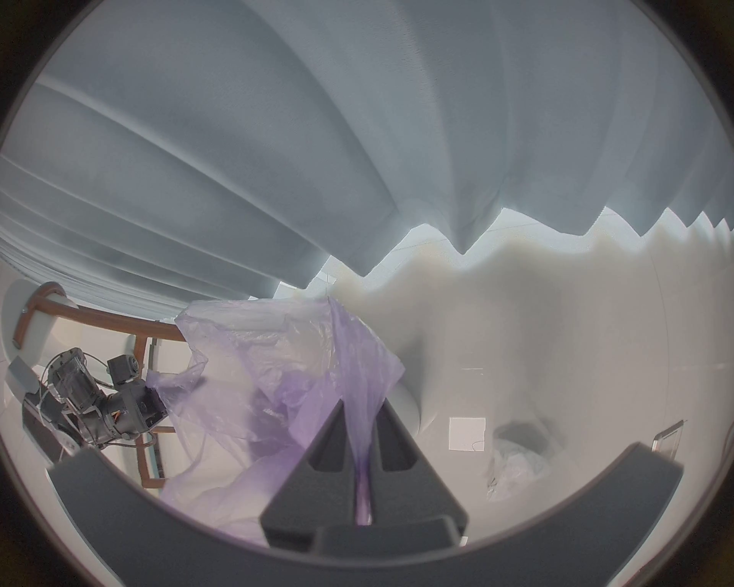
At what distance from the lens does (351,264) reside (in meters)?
0.36

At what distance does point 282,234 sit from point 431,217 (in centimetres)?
28.6

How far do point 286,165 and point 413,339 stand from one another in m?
0.36

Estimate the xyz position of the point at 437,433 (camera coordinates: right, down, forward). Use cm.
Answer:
(13.8, 26.0, 31.3)

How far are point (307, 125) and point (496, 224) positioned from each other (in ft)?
1.24

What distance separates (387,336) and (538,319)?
11.71 inches

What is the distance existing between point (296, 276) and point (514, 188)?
0.47m

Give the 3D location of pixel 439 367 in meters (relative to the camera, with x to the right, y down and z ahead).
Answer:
(0.142, 0.137, 0.347)

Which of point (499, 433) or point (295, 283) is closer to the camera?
point (499, 433)

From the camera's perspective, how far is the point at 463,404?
0.31m

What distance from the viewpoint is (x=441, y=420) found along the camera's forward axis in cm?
31.7

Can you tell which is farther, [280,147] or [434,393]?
[434,393]

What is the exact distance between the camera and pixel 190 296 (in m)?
0.62

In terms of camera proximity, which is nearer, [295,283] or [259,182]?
[259,182]

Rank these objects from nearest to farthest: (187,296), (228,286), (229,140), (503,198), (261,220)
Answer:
1. (229,140)
2. (503,198)
3. (261,220)
4. (228,286)
5. (187,296)

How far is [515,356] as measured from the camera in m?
0.28

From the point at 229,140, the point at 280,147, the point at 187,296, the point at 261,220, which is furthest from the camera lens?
the point at 187,296

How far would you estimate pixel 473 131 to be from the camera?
125 mm

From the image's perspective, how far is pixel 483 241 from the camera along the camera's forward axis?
35.6 centimetres

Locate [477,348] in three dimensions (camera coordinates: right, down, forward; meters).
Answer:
(0.204, 0.096, 0.320)

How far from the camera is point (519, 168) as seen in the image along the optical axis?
0.20m

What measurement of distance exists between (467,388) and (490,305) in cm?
15.7

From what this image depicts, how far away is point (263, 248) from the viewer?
0.37 meters
